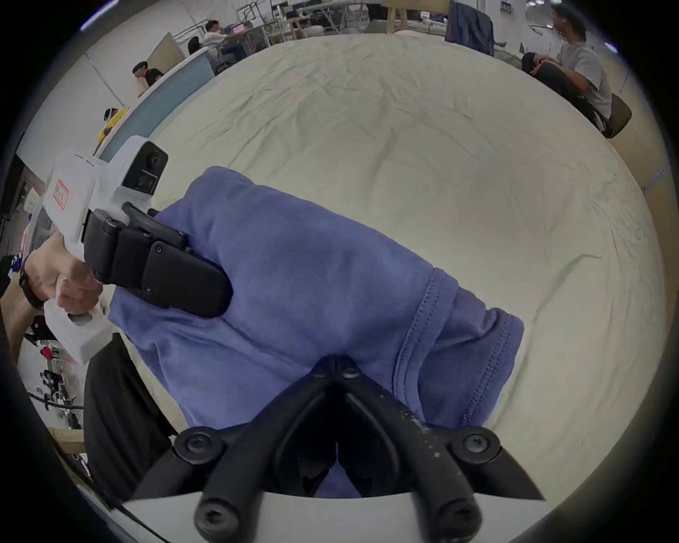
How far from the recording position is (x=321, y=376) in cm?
8.1

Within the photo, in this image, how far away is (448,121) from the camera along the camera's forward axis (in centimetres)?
15.5

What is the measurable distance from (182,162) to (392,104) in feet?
1.033

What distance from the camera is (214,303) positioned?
112 millimetres

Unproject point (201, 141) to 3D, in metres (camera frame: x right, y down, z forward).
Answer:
(-0.222, -0.210, 0.228)

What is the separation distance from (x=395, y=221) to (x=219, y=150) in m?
0.245

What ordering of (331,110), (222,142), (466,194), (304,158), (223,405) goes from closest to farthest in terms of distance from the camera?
(223,405)
(466,194)
(304,158)
(331,110)
(222,142)

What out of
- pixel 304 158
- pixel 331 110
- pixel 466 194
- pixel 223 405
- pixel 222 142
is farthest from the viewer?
pixel 222 142

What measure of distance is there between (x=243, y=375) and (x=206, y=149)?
0.980 ft

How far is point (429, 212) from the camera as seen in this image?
128 millimetres

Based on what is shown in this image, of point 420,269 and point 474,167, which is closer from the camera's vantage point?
point 420,269

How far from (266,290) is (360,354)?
0.063m

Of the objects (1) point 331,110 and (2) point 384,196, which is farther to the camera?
(1) point 331,110

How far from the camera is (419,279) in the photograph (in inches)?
3.82

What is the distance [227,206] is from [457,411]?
18.9 cm

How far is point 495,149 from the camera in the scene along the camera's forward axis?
0.447 feet

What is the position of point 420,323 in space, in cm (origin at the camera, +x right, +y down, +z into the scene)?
(4.0, 2.6, 9.4)

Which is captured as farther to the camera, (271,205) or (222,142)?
(222,142)

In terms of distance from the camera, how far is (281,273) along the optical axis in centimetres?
10.8

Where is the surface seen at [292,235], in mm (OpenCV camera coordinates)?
(-26, -20, 107)

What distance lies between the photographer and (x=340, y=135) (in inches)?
6.53

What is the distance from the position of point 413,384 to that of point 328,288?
69mm

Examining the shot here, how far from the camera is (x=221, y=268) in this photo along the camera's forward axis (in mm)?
114
